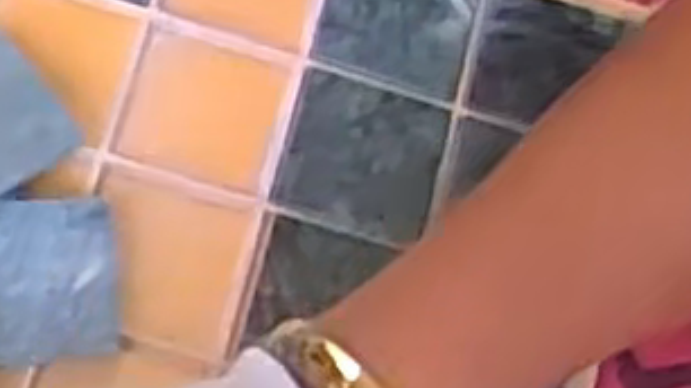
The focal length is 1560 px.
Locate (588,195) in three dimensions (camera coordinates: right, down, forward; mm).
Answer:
(61, 0, 405)

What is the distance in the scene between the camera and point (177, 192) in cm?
47.7

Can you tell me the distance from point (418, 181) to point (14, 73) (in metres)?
0.13

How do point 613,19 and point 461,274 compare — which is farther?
point 613,19

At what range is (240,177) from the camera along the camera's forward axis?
0.49m

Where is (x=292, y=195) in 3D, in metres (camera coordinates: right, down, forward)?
(-0.016, 0.000, 0.483)

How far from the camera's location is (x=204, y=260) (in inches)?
18.56

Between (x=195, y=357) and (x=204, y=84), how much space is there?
0.09 meters

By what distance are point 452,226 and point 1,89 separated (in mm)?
148

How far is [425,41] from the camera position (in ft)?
1.68

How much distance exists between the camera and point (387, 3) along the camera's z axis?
0.51 metres

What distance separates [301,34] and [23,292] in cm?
12.5

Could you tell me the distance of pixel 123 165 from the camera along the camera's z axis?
1.560 feet

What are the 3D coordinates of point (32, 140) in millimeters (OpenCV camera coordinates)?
(-93, -16, 461)

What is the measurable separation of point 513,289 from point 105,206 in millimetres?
133

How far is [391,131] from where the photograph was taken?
498 mm

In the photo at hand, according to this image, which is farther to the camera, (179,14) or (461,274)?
(179,14)

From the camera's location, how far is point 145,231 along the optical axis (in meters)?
0.47

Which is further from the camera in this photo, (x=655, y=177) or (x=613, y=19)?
(x=613, y=19)

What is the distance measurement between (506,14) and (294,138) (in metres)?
0.09

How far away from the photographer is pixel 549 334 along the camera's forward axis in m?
0.41
